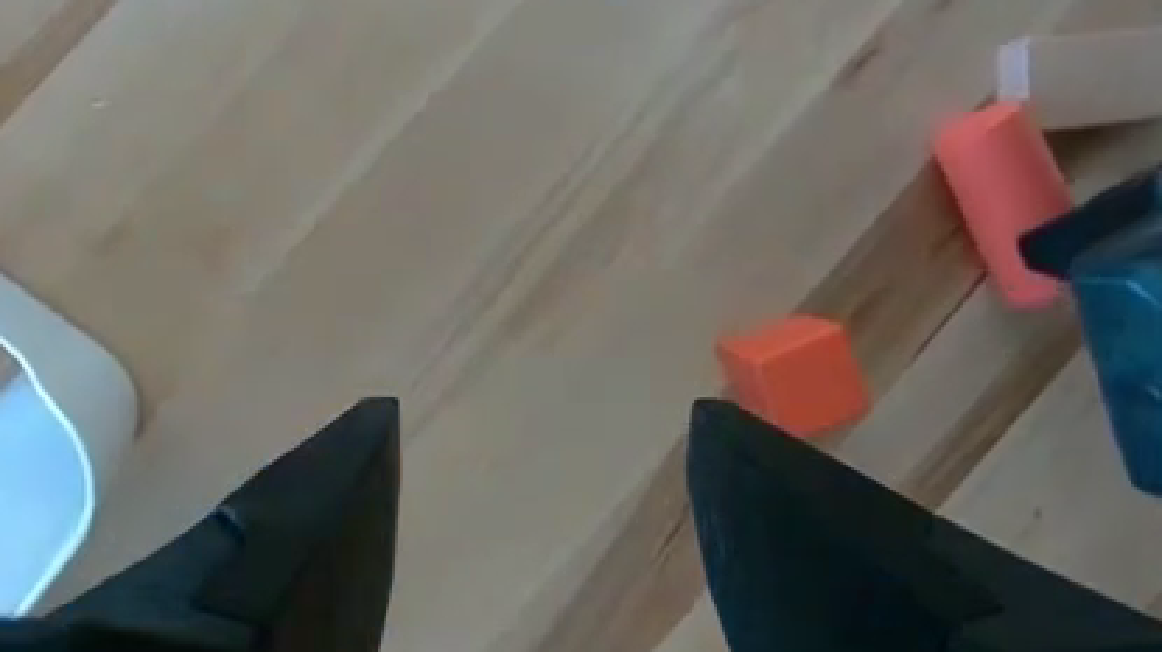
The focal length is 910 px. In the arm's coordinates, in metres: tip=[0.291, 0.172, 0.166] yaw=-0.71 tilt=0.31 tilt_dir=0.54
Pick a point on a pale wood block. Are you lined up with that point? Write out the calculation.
Pale wood block: pixel (1101, 71)
Spot straight below the gripper: (454, 321)
Gap right in the picture ~ 0.210 m
Gap up in the picture ~ 0.080 m
Picture right, in the arm's axes = (cos(yaw), sin(yaw)) = (cos(-0.71), sin(-0.71)) = (0.758, -0.652)
Picture up, in the arm's axes = (-sin(yaw), cos(yaw)) = (0.652, 0.758)
Move = gap right * picture right + gap up * picture up = 0.210 * (0.758, -0.652) + 0.080 * (0.652, 0.758) = (0.211, -0.076) m
New position = tip + move = (0.291, 0.172) + (0.211, -0.076) = (0.502, 0.096) m
Distance to move = sqrt(0.211**2 + (-0.076)**2) = 0.224 m
Lined up (within 0.02 m)? 0.224 >= 0.02, so no
